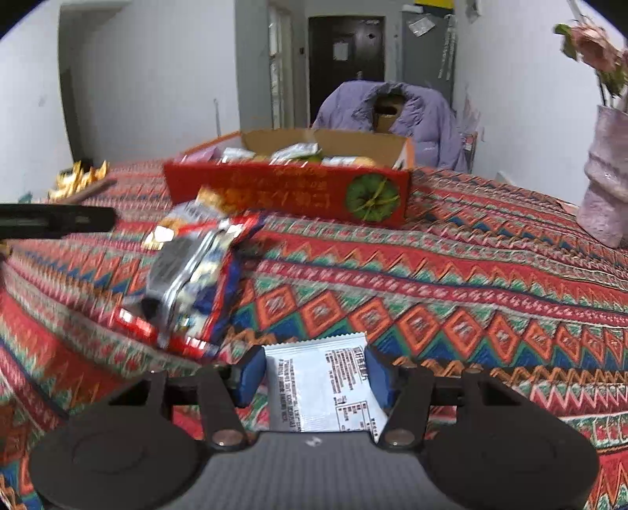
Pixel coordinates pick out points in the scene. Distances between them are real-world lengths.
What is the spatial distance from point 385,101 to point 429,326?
1.086 m

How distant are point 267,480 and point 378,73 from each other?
4804 mm

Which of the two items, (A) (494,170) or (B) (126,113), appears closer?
(A) (494,170)

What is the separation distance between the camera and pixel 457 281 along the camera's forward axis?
0.782 ft

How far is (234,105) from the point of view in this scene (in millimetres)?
2324

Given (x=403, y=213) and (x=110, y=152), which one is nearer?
(x=403, y=213)

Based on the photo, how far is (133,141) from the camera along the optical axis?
273.2cm

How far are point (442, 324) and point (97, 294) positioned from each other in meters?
0.316

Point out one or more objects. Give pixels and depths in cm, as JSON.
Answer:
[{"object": "cloth", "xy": [471, 283], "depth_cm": 23.6}, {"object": "sachet", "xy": [322, 385], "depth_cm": 12.2}, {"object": "red bag", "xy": [192, 283], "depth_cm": 20.2}]

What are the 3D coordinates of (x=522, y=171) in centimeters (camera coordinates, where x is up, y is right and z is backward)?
(45.1, 82.7, -89.1)

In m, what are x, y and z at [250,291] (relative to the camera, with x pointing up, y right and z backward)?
(-0.006, -0.053, -0.235)

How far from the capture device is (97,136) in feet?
9.016

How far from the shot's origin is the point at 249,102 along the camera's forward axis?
2515 millimetres

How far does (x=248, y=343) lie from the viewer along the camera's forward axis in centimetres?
19.3

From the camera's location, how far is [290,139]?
49.3 cm

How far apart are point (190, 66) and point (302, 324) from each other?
10.248 feet

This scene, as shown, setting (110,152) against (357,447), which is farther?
(110,152)

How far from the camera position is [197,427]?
0.141 m
